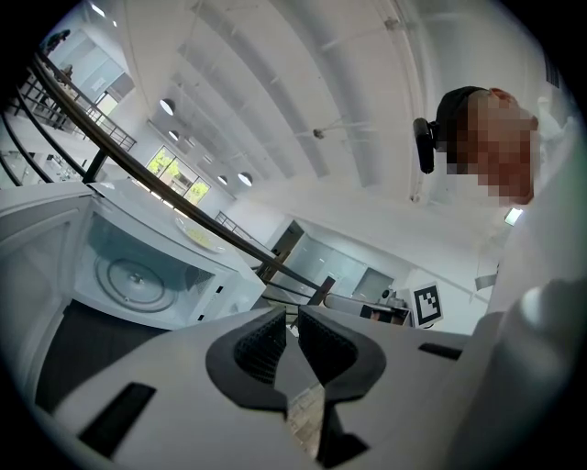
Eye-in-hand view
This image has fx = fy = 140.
[INFO] farther object (the point at (385, 217) | the point at (398, 277)): The point at (398, 277)
[INFO] depth to the point at (417, 255): 1.9 meters
[INFO] the point at (372, 243) z-depth: 2.5 meters
[INFO] the point at (241, 154) to the point at (385, 217) dist: 5.3 meters
